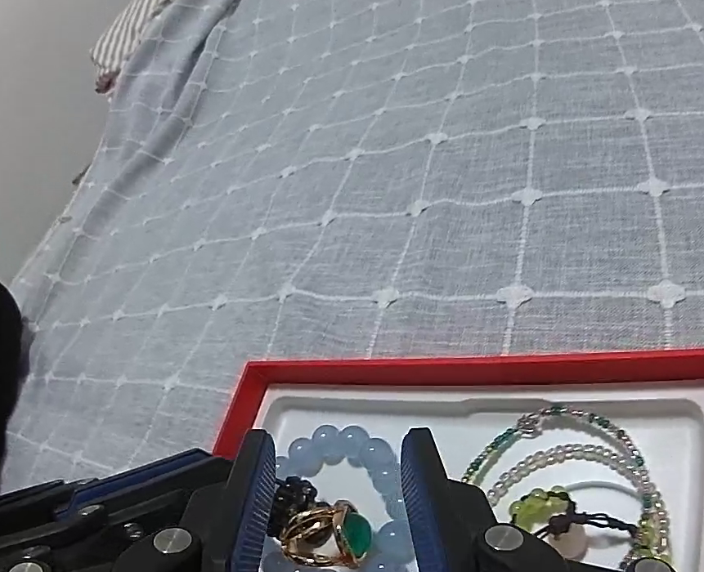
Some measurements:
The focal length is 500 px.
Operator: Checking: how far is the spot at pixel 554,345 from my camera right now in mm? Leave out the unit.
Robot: 202
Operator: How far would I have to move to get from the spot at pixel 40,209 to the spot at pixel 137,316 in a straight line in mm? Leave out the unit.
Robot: 1470
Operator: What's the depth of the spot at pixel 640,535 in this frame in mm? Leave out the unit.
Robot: 109
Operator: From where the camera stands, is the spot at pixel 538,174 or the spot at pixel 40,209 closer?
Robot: spot at pixel 538,174
